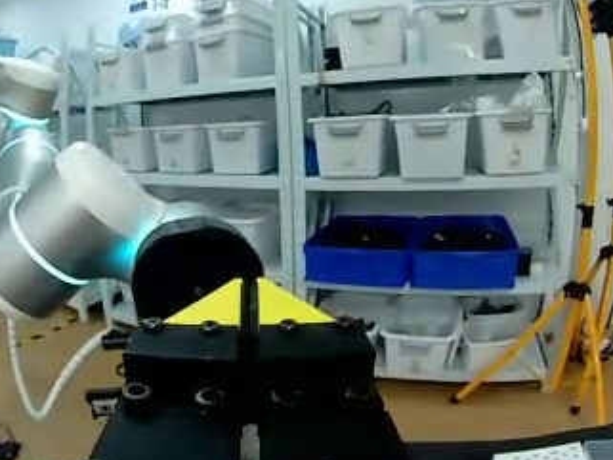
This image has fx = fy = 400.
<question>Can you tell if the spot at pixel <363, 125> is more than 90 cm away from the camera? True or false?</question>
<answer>True.</answer>
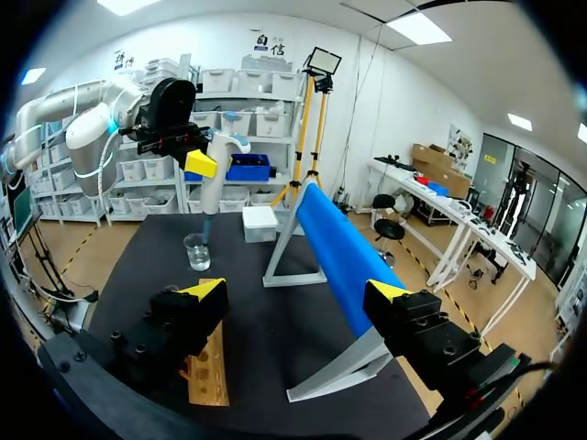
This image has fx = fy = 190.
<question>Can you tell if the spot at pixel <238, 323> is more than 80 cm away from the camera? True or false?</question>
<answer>False.</answer>
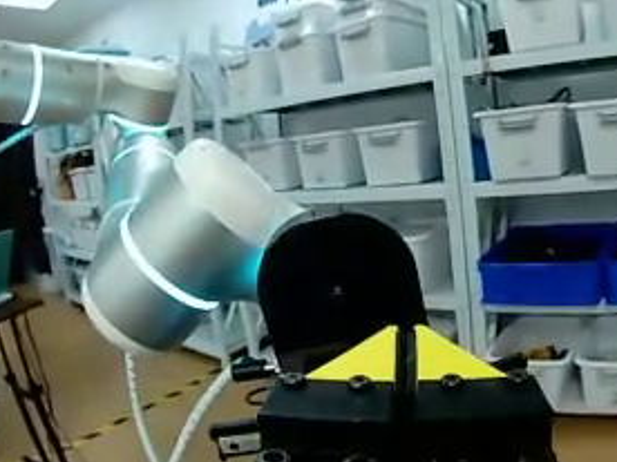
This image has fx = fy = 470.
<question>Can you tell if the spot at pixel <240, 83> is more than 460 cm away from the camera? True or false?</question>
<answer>False.</answer>
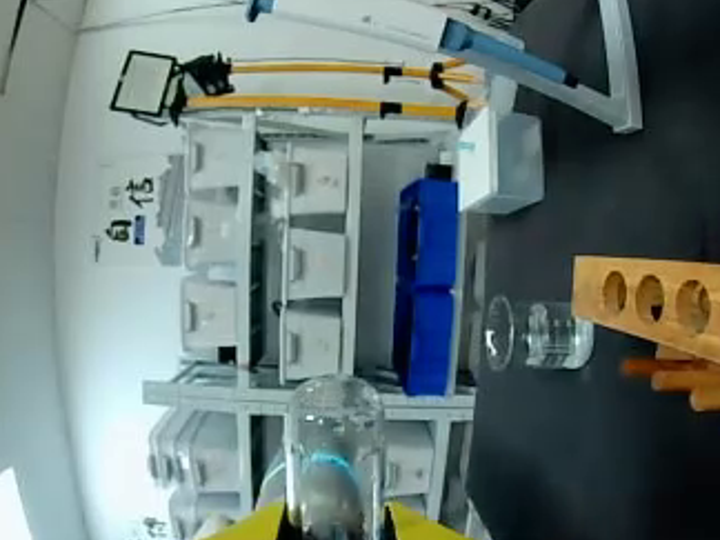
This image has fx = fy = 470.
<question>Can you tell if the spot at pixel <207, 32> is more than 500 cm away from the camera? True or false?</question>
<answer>False.</answer>
